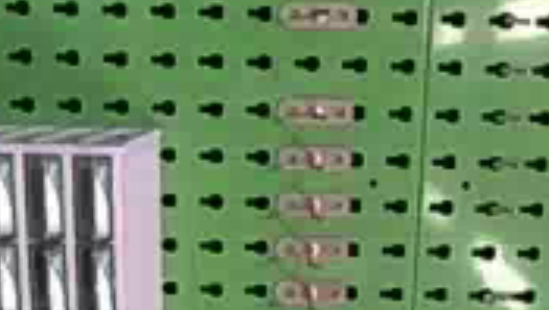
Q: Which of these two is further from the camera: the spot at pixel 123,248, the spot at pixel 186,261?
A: The spot at pixel 186,261
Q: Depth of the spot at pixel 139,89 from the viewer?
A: 723 mm
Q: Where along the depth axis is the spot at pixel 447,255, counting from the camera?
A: 748 mm
